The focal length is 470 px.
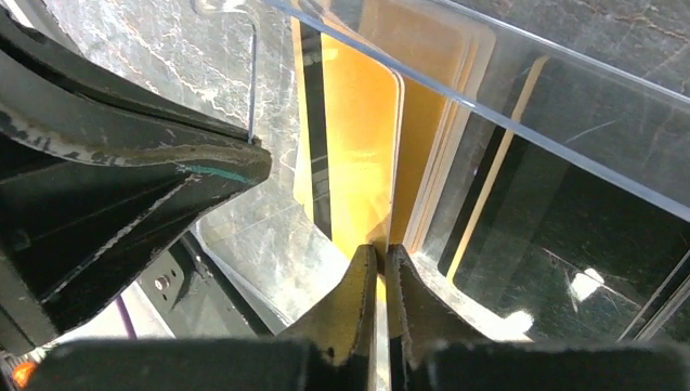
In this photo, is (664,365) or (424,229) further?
(424,229)

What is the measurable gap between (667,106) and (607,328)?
2.70 inches

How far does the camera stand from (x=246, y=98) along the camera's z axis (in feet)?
0.748

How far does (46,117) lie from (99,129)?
0.63 inches

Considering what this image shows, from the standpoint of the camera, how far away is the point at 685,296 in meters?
0.117

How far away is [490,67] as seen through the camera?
0.124 meters

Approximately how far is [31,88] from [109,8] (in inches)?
9.26

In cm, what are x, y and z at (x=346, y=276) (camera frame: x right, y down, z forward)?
(0.1, 2.0, 11.3)

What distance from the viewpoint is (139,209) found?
132mm

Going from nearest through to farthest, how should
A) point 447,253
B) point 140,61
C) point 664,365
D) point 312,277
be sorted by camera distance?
point 664,365, point 447,253, point 312,277, point 140,61

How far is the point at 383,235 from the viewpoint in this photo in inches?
5.49

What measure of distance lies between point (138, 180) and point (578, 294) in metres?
0.130

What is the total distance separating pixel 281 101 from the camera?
0.212 m

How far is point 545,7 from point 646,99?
36 millimetres

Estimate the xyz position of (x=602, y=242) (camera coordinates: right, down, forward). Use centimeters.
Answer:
(7.4, 1.3, 12.7)

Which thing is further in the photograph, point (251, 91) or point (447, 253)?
point (251, 91)

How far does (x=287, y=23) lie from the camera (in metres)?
0.193

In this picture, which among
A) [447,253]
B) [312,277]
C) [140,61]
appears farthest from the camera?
[140,61]

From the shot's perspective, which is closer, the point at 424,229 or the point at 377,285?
the point at 377,285

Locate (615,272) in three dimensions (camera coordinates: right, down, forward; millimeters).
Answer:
(78, 22, 127)

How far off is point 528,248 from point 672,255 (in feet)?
0.131

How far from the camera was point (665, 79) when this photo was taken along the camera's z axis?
0.109 metres

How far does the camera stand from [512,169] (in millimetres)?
137
